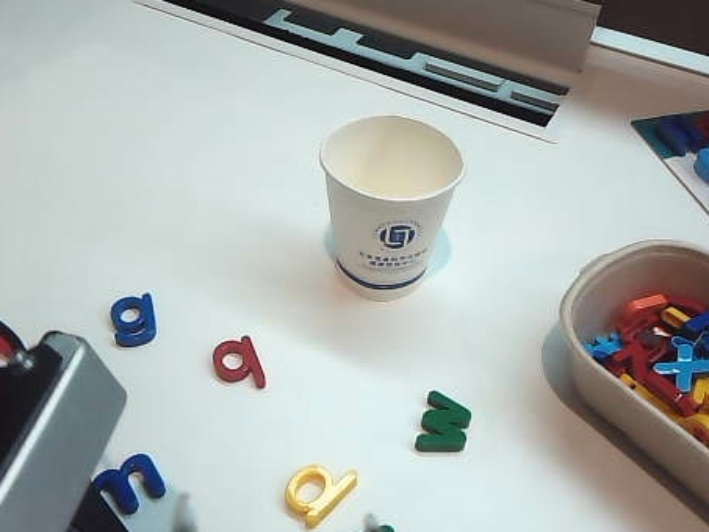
- How long would a straight line from point 675,108 to the paper cup at 393,208 be? Use m. Use a full sentence.
- Measured in 3D, the distance from point 675,108 to the paper cup at 393,208 is 0.322 m.
- Say whether the paper cup at 393,208 sits closer to the lens than point 526,219 does.
- yes
- please estimate depth for point 263,485
Use m. Use a full sentence.
- In camera coordinates, point 263,485 has a depth of 0.329 m.
- Between point 675,108 and point 371,294, which is at greater depth? Use a full sentence.
- As for point 675,108 and point 371,294, the farther away is point 675,108.
- How much distance separates the camera from point 196,158? Use m. Use a full sentence.
- The z-distance from the camera to point 196,158 is 0.490 m.
